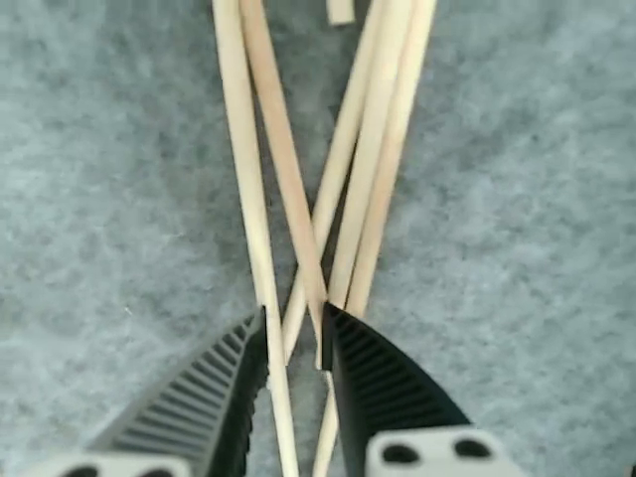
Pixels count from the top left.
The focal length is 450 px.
### Camera-to-chopsticks seen at (383, 179) range?
12 cm.

### Depth to the point at (465, 234), please.
14 cm.

### Tell me the distance between the camera and the point at (380, 363).
10 cm.

### Tell me the distance from the viewpoint to the point at (505, 218).
13 cm.

### What distance is the point at (368, 153) from the camera at?
12 cm.

